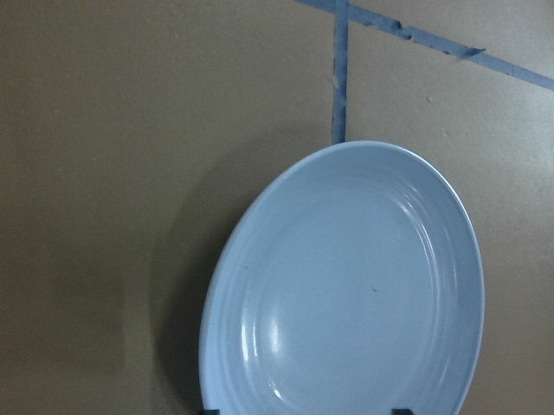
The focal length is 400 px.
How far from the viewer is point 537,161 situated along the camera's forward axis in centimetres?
34.9

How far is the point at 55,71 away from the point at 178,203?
7.3 centimetres

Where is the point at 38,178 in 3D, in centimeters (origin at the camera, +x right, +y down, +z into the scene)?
(-9.4, -1.2, 15.8)

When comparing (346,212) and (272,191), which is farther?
(346,212)

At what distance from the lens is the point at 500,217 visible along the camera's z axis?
12.67 inches

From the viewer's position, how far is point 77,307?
165 mm

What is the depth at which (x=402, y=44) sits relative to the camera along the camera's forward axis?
0.26 m

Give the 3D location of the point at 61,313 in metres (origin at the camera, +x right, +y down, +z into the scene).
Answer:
(-0.087, 0.042, 0.162)

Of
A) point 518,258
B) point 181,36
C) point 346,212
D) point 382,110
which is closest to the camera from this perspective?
point 181,36

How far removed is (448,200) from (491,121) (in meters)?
0.11

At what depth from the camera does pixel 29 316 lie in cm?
15.7

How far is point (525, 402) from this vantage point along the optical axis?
13.58 inches

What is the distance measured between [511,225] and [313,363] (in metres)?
0.21

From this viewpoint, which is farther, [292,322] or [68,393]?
[292,322]

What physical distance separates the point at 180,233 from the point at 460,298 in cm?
19.4

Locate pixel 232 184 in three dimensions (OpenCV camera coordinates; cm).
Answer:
(-2.2, -1.3, 20.1)

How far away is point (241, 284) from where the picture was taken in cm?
19.6

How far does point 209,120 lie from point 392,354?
0.589 feet

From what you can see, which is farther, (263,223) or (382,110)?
(382,110)

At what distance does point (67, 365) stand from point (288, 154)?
14.2 cm

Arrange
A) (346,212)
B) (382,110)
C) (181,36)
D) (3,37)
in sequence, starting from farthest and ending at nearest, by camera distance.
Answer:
(382,110)
(346,212)
(181,36)
(3,37)

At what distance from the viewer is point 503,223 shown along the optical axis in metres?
0.32

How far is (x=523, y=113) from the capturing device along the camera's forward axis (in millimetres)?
336
